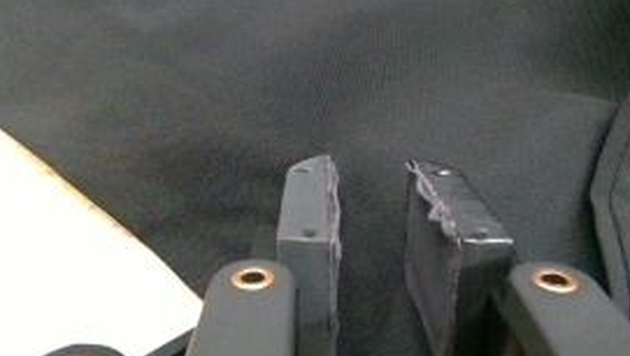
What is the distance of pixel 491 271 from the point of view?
7.8cm

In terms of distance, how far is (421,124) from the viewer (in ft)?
0.584

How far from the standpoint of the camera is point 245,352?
0.060 m

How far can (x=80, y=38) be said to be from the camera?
0.580ft

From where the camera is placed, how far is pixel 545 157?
176 mm

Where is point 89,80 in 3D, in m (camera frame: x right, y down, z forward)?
(-0.075, -0.032, 0.170)

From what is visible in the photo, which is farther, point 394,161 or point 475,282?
point 394,161

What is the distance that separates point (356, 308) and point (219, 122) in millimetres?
73

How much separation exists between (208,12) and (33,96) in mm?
65

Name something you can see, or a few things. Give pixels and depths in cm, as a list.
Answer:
- cloth (180, 57): 17.6 cm

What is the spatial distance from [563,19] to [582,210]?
8.3cm

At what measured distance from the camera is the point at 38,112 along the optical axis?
163 mm

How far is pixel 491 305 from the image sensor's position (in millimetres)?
79

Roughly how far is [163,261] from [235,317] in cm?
8.7

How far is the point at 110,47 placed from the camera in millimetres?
176

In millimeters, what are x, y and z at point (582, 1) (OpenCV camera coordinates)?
(109, -72, 206)

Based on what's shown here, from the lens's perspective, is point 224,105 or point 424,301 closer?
point 424,301

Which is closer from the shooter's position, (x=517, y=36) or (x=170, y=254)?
(x=170, y=254)
